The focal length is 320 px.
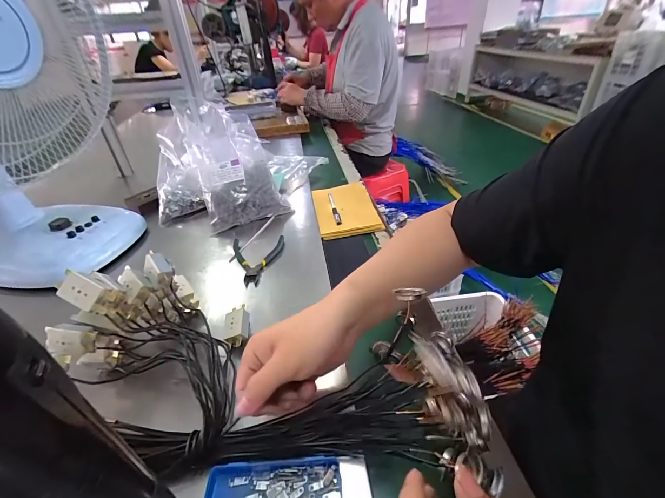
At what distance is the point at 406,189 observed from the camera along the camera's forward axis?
170.9cm

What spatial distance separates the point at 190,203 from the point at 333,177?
392 mm

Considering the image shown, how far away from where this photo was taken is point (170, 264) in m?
0.380

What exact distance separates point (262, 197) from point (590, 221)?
537 mm

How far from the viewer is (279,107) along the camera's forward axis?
4.977 feet

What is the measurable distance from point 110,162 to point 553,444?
112.6cm

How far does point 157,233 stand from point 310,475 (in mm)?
590

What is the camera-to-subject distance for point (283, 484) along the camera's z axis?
0.277m

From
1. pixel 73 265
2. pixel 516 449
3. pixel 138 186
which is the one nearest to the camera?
pixel 516 449

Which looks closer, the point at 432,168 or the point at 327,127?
the point at 327,127

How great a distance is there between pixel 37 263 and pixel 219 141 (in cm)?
53.3

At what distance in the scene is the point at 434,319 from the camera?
427 mm

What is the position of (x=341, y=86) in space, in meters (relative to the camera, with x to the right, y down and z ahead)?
(0.041, -0.751, 1.470)

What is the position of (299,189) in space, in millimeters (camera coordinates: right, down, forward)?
(-82, -148, 797)

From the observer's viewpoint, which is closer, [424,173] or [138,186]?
[138,186]

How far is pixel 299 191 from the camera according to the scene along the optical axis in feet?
2.594

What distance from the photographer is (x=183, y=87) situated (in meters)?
0.828

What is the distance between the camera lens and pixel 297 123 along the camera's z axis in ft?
3.975

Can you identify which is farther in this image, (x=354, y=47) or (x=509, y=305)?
(x=354, y=47)

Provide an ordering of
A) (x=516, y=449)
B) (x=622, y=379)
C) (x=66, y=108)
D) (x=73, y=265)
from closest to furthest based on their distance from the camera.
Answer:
1. (x=622, y=379)
2. (x=516, y=449)
3. (x=73, y=265)
4. (x=66, y=108)

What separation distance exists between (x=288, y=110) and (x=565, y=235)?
4.814ft

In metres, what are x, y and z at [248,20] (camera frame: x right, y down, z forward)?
(-0.492, -1.349, 1.880)

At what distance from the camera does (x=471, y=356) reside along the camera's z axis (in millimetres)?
985
